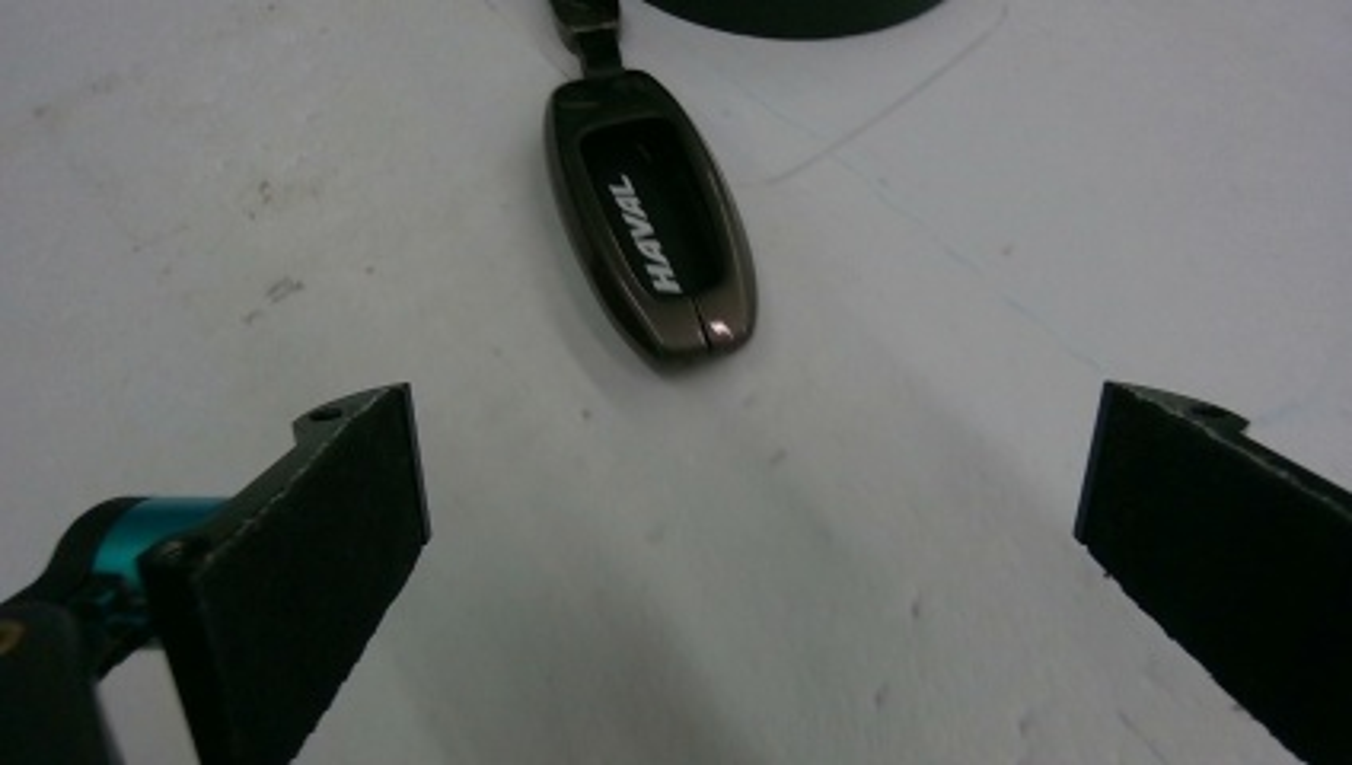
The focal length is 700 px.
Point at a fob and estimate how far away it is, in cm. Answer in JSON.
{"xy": [639, 189], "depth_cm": 16.7}
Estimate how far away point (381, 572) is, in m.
0.081
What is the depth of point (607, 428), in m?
0.157
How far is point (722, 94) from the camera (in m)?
0.203
